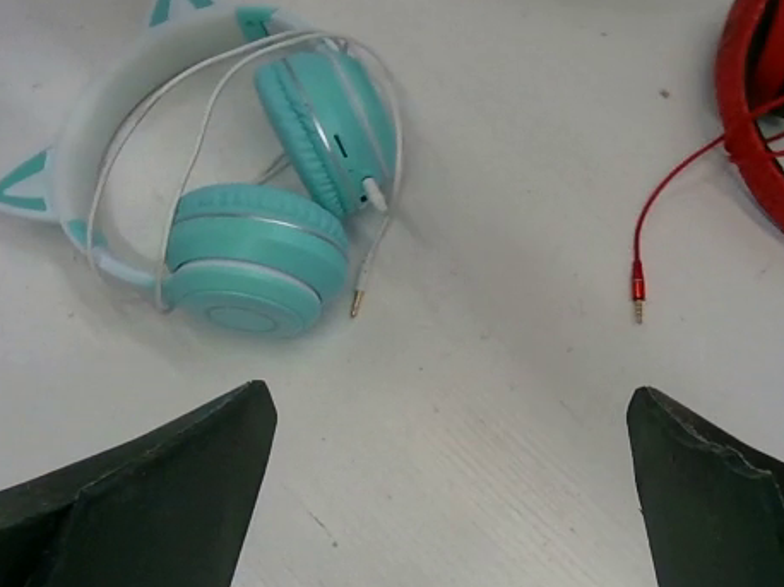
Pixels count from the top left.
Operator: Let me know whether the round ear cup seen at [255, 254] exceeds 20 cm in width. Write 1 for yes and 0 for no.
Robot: 0
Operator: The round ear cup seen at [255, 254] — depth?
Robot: 29.3 cm
